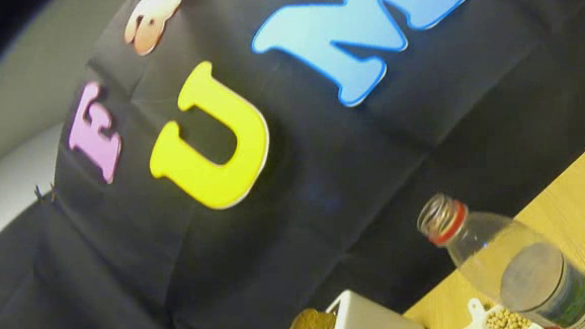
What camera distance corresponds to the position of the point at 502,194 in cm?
50.8

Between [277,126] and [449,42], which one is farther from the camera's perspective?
[277,126]

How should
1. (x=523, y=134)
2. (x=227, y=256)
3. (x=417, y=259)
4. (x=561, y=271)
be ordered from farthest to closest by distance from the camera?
(x=227, y=256), (x=417, y=259), (x=523, y=134), (x=561, y=271)

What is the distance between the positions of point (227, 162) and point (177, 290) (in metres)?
0.443

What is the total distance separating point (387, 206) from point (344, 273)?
0.209m

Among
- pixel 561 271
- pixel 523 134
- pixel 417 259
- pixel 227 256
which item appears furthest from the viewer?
pixel 227 256

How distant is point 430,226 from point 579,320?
155mm

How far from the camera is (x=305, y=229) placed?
27.95 inches

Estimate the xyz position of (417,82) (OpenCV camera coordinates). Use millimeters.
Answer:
(205, -174, 547)

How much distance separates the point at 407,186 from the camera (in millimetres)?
590

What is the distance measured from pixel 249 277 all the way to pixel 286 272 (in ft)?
0.360

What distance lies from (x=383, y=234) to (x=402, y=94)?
316 mm

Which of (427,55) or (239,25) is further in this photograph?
(239,25)

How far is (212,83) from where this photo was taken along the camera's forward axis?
74.4 centimetres

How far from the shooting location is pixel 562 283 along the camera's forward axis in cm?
15.2

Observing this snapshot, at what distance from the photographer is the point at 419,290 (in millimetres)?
618

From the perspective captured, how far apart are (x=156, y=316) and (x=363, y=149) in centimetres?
80.9

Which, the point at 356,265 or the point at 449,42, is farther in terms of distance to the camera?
the point at 356,265

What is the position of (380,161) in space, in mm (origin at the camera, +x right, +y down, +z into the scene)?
(163, -7, 606)

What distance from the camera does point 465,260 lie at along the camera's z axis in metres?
0.180

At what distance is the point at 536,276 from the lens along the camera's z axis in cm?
15.7

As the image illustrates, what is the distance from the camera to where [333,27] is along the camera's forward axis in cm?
60.1

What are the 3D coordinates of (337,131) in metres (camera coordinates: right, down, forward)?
(0.083, -0.072, 0.633)
